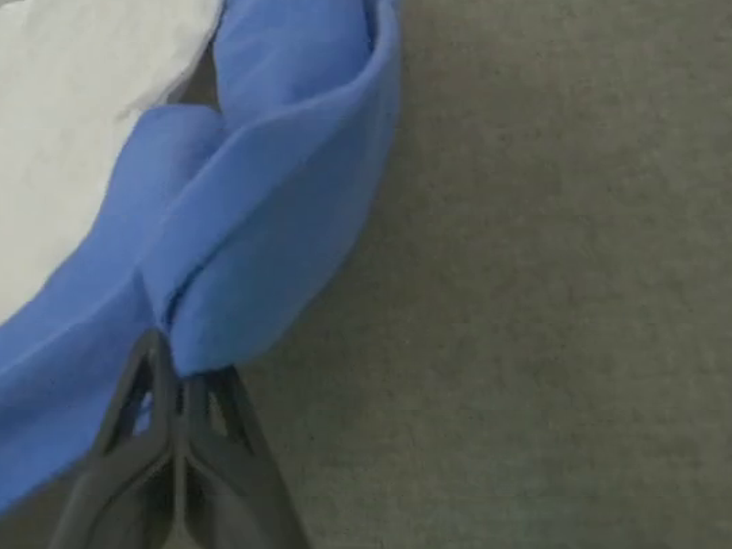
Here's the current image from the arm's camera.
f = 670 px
Looking through the camera, the point at [406, 510] is about 0.157 m away.
The point at [167, 30] sits 0.264 m from the camera.
Between the point at [619, 475] and the point at [452, 91], the one closer to the camera is the point at [619, 475].
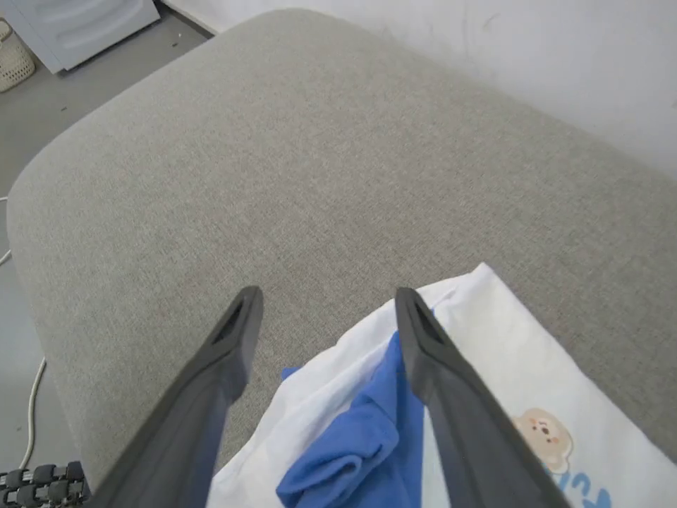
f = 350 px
Looking through the camera, the point at [427, 52] is about 0.514 m away.
The garment at [514, 339] sits 0.205 m from the camera.
Between the point at [381, 101] and the point at [206, 355], the one closer to the camera is the point at [206, 355].
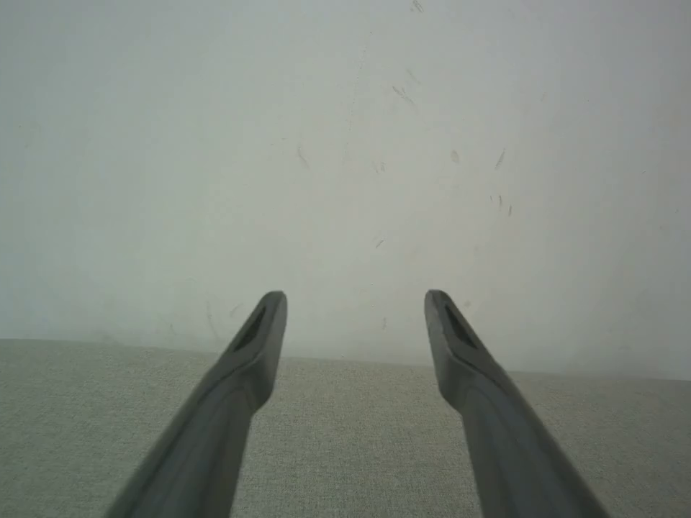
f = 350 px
Looking through the camera, the point at [448, 429] is about 0.289 m away.
The pale wall at [371, 144] sits 0.438 m from the camera.
Between the point at [600, 386] and the point at [170, 337], the one closer to the camera is the point at [600, 386].
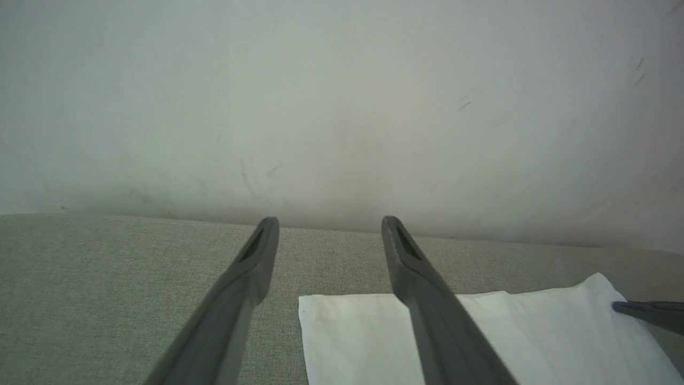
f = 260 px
Looking through the camera, the point at [344, 122] is about 0.273 m away.
The pale wall at [342, 107] sits 0.260 m from the camera.
Between the point at [392, 15] and the point at [528, 132], the one closer to the camera is the point at [392, 15].
